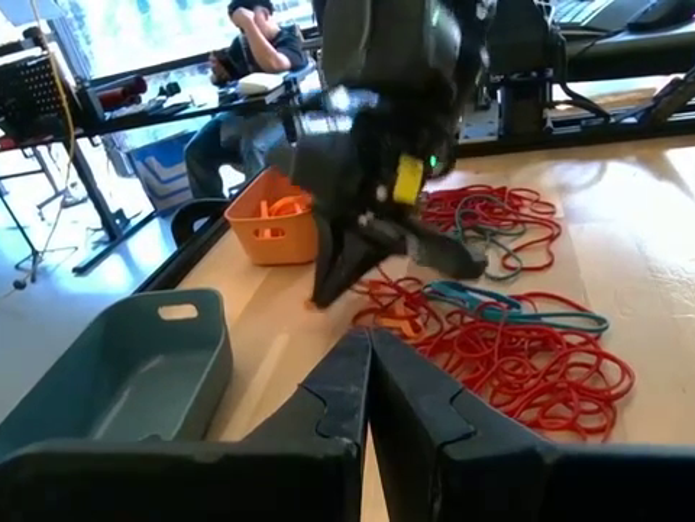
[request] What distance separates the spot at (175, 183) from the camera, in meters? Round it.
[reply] 2.82 meters
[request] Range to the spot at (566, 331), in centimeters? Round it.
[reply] 31 centimeters
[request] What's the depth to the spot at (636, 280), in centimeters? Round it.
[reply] 35 centimeters
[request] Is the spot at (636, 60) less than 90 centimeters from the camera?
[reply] yes
